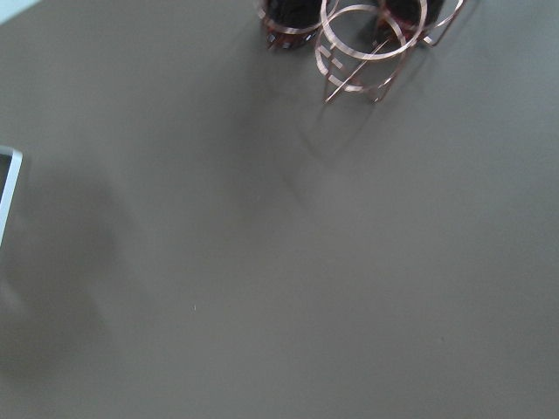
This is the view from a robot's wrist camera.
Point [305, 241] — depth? Its depth is about 43.9 cm.
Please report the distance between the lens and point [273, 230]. I'd say 44.2 cm.
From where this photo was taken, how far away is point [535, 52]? About 46.2 cm from the camera.
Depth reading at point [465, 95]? The camera is 45.8 cm from point [465, 95].
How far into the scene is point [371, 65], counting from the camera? Somewhere near 46.5 cm.
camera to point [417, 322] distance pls 42.3 cm.
